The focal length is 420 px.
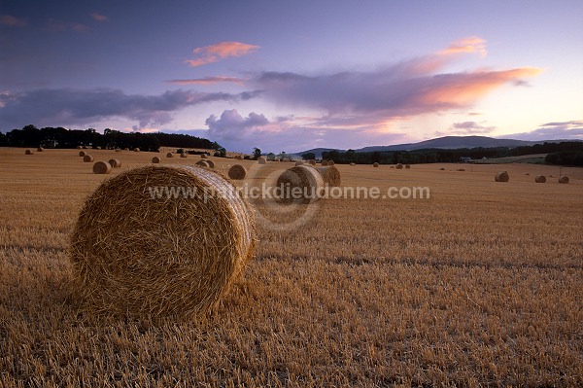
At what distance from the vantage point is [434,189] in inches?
927

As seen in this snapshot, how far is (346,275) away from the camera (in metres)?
6.56

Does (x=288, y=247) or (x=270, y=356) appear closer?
(x=270, y=356)

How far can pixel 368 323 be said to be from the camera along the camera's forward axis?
4777mm

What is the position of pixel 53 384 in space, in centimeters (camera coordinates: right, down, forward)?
(-198, 159, 348)

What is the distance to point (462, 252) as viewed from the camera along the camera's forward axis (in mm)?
8133

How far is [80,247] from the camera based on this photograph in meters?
5.27

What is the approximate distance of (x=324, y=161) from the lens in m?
44.2

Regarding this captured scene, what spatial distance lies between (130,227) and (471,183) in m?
29.9

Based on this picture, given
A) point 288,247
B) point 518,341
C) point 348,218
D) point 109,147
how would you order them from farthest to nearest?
1. point 109,147
2. point 348,218
3. point 288,247
4. point 518,341

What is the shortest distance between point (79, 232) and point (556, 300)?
6.30m

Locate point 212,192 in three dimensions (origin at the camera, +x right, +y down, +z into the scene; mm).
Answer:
(-995, -24, 5246)

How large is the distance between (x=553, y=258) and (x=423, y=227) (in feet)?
10.7

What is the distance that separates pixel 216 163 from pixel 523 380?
3691 centimetres

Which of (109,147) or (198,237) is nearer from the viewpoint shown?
(198,237)

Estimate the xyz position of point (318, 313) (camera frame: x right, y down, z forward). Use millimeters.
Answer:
(315, 1410, 4930)

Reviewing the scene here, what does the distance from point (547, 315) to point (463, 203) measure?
11.8 m

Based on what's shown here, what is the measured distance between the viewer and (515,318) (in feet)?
16.4

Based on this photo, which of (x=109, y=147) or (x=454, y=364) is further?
(x=109, y=147)

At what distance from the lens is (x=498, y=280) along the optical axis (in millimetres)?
6402

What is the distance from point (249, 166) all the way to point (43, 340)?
34.1 metres

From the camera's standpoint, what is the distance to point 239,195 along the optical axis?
6195mm

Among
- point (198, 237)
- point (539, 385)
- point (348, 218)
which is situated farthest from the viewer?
point (348, 218)
